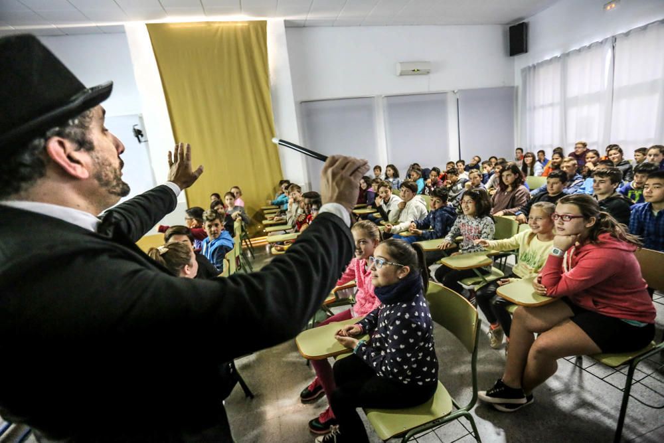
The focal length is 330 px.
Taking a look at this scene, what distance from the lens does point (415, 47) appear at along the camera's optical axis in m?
7.22

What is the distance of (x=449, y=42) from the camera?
736cm

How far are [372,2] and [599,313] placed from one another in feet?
19.5

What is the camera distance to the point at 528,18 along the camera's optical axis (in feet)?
24.0

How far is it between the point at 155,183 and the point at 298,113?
3.18 metres

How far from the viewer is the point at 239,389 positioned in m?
2.26

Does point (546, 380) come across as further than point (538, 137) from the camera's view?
No

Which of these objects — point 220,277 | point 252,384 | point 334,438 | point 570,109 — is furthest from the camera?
point 570,109

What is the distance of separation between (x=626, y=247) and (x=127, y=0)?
6.38 meters

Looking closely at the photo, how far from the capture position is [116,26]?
575 centimetres

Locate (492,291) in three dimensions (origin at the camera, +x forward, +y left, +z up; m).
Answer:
(2.36, -1.16, -0.51)

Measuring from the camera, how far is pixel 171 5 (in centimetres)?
511

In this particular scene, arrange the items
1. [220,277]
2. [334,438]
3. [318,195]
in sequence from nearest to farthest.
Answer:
[220,277] < [334,438] < [318,195]

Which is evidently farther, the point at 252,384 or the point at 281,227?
the point at 281,227

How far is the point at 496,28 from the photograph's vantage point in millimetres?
7590

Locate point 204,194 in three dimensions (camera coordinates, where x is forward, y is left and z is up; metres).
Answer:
(6.45, 2.51, 0.53)

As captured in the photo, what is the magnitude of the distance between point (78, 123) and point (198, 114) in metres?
6.29

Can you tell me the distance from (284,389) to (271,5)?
5793 millimetres

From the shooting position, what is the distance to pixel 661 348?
1.49 metres

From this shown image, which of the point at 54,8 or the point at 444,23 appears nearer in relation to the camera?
the point at 54,8

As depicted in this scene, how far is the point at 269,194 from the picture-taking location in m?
6.71

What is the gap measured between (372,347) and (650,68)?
6.90 m

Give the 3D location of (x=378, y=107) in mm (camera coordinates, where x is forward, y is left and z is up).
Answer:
(7285, -1025, 2521)
